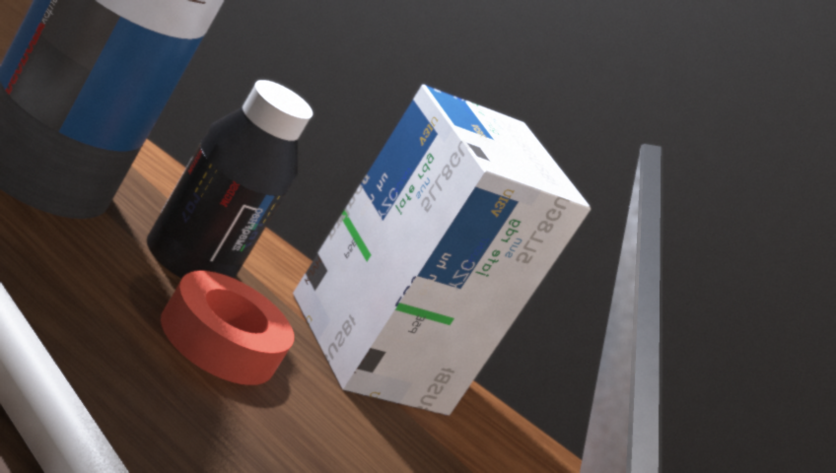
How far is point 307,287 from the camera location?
84.7 cm

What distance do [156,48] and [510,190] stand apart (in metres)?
0.172

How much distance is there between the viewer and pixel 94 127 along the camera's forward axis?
0.772 m

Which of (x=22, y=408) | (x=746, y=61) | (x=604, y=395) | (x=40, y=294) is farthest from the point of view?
(x=746, y=61)

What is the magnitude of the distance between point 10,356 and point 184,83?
1.851 ft

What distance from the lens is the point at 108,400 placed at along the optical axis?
0.686 metres

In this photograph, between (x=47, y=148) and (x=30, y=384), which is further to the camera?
(x=47, y=148)

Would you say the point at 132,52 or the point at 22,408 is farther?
the point at 132,52

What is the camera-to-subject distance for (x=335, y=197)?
1159 millimetres

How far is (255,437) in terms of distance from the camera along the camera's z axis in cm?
72.3

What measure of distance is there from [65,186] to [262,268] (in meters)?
0.122

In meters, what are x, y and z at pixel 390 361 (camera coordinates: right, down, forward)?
(-0.013, 0.059, 0.800)

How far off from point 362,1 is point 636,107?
196 mm

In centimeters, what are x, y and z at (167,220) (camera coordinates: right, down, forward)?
(-11.9, -0.8, 80.6)

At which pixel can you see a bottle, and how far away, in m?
(232,185), 0.787 m

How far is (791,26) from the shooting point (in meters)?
1.036

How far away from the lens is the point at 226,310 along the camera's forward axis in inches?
30.89

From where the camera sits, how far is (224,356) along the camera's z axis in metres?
0.744
